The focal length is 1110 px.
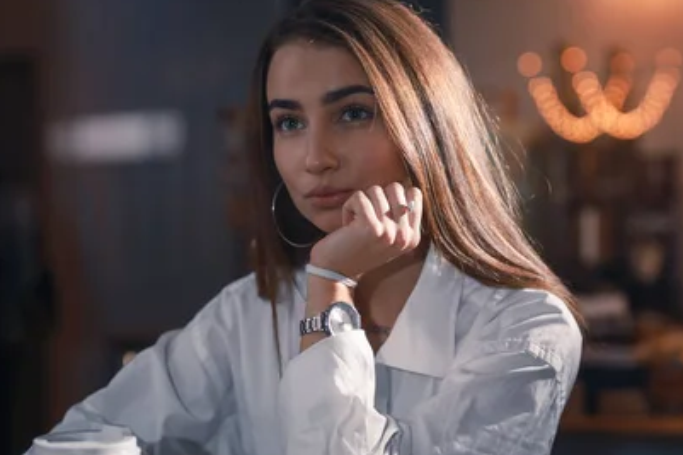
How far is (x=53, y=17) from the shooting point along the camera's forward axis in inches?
182

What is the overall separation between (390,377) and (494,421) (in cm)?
23

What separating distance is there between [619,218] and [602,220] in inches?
2.7

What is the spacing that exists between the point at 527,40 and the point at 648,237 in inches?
34.9

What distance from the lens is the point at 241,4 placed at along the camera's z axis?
14.2 feet

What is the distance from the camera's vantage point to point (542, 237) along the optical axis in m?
4.18

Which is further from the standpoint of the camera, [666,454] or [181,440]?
[666,454]

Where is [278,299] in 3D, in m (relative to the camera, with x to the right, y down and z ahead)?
(-0.09, 0.10, 1.57)

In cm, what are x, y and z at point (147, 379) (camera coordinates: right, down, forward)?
(-26, 20, 150)

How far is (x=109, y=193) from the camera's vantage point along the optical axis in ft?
15.0

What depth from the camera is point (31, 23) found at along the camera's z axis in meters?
4.63

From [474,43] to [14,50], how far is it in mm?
1875

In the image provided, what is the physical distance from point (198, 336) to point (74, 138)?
10.5 ft

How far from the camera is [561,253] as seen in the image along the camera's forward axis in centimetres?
420

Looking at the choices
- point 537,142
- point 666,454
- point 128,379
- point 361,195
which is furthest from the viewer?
point 537,142

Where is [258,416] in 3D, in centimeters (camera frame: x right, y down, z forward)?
(-11, 26, 154)

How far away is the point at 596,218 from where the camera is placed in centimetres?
418

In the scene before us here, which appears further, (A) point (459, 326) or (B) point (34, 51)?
(B) point (34, 51)

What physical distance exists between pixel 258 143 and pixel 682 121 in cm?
298

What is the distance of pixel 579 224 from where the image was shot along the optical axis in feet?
13.7

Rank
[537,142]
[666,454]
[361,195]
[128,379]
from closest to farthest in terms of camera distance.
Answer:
[361,195], [128,379], [666,454], [537,142]

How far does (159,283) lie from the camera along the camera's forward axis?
14.8ft

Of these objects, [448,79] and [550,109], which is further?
[550,109]
